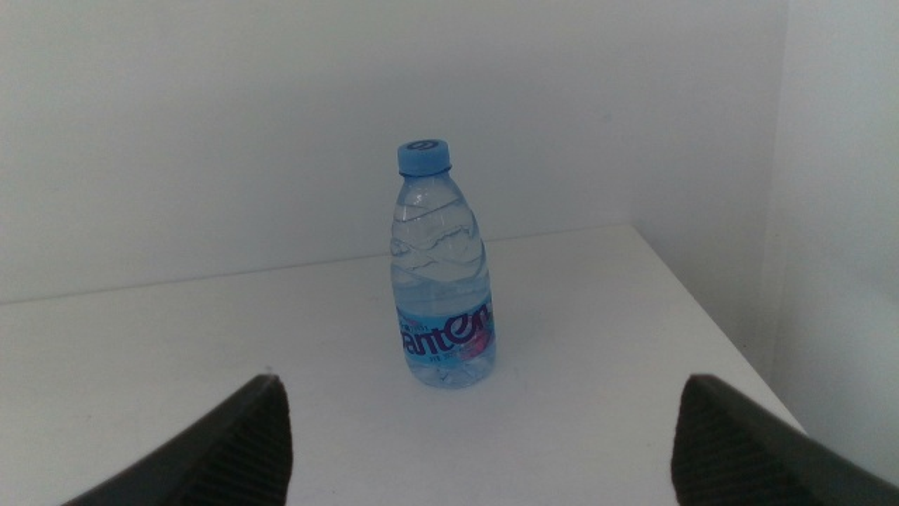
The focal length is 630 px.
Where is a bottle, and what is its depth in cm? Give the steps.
Pixel: (438, 266)
Edge pixels: (419, 140), (456, 386)
Span in the image = √((456 - 419)² + (386 - 140)²) = 249 px
Real span ≈ 16.6 cm
Depth = focal length · real span / span in the image = 630 · 16.6 / 249 = 42.0 cm
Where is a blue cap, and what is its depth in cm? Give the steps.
Pixel: (423, 155)
Edge pixels: (399, 162), (449, 153)
Span in the image = √((449 - 399)² + (162 - 153)²) = 51 px
Real span ≈ 3.0 cm
Depth = focal length · real span / span in the image = 630 · 3.0 / 51 = 37.1 cm
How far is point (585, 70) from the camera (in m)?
0.590
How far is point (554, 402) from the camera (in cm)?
41.6
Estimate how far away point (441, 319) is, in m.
0.405
